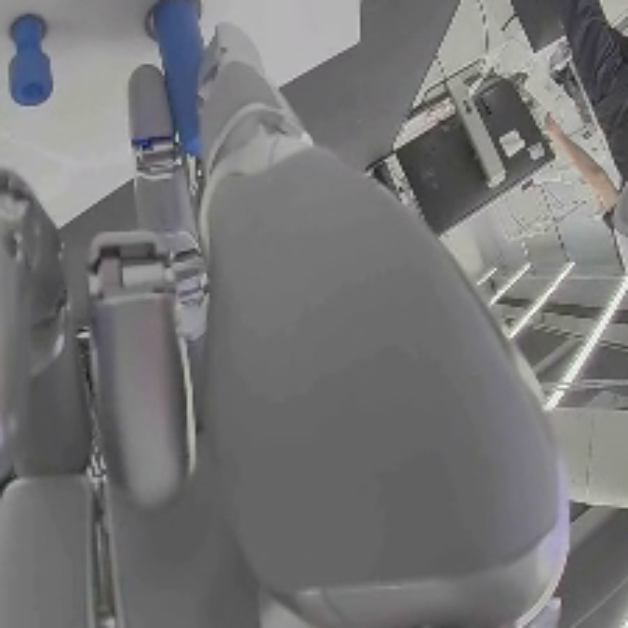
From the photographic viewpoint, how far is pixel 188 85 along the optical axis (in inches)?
4.26

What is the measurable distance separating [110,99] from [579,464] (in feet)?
1.708

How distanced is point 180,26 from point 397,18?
162 millimetres

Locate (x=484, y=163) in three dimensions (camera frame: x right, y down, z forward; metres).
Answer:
(0.606, -0.398, 1.198)

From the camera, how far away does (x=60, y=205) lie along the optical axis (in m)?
0.201

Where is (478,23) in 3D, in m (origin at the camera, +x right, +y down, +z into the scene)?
(0.610, -0.796, 1.092)

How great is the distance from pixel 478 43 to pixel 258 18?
133.5 centimetres

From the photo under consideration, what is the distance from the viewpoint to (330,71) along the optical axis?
0.760 ft

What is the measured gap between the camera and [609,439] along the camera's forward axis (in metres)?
0.366

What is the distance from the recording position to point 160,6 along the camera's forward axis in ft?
0.332

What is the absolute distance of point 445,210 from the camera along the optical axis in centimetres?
133.5

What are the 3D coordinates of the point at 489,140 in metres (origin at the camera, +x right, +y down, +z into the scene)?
(0.632, -0.461, 1.185)

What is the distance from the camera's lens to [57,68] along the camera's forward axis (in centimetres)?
10.2

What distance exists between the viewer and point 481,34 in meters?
1.105

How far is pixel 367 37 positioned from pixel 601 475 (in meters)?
0.447

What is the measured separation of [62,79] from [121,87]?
28 mm

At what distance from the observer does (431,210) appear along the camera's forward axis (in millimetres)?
1352

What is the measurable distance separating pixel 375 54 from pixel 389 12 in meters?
0.044
